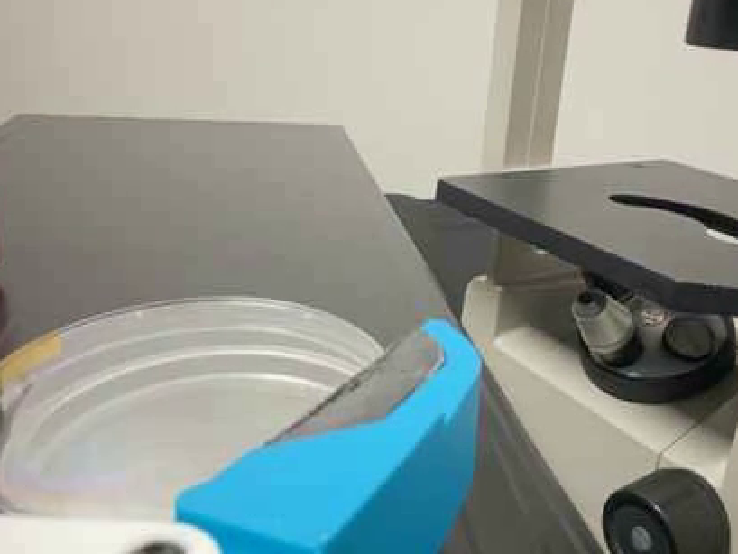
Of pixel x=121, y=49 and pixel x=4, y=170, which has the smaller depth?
Pixel x=4, y=170.
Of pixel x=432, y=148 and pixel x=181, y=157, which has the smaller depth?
Pixel x=181, y=157.
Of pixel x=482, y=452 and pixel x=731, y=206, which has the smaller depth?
Pixel x=482, y=452.
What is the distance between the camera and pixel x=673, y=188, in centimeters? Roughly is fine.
39 cm.
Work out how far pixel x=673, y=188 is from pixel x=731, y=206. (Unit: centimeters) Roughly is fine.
4 cm.
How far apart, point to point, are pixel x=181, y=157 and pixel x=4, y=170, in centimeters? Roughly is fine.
10 cm.
